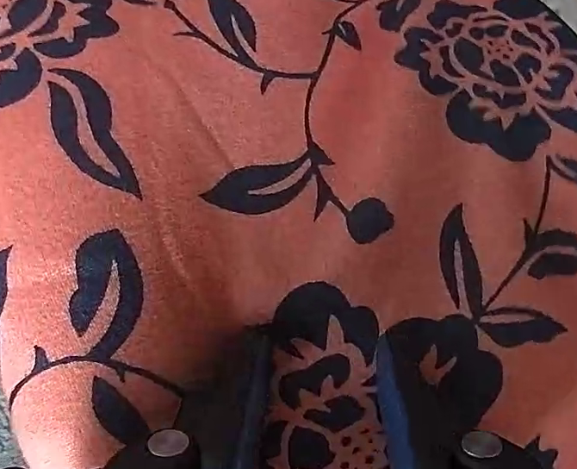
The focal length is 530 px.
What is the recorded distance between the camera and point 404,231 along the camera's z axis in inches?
5.20

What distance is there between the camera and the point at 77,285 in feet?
0.350

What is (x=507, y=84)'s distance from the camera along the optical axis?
0.495 ft

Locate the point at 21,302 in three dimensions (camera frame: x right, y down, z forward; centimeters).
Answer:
(-5.8, 1.5, 10.5)

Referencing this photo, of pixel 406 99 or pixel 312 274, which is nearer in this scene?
pixel 312 274

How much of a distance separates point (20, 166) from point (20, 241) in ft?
0.059

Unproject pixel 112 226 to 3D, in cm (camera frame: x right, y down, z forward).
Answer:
(-3.8, -0.2, 11.2)

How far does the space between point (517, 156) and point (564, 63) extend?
0.047 m

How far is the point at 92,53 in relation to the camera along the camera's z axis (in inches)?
4.88

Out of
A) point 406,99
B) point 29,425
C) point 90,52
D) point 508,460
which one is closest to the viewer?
point 508,460

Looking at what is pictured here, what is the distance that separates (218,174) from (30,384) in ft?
0.215

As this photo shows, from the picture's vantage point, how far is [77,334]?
104 mm

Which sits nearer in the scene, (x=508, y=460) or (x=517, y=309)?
(x=508, y=460)

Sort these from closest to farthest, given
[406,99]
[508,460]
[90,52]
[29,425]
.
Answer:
[508,460] < [29,425] < [90,52] < [406,99]

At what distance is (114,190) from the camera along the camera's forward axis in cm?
11.5

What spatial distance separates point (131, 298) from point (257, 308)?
29mm

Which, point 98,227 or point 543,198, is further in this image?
point 543,198

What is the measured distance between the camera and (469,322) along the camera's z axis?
0.125 m

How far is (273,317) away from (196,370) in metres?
0.021

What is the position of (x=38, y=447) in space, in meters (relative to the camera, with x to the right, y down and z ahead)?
(-0.054, 0.046, 0.099)

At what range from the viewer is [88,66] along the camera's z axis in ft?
0.401

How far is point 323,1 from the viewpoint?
0.163m
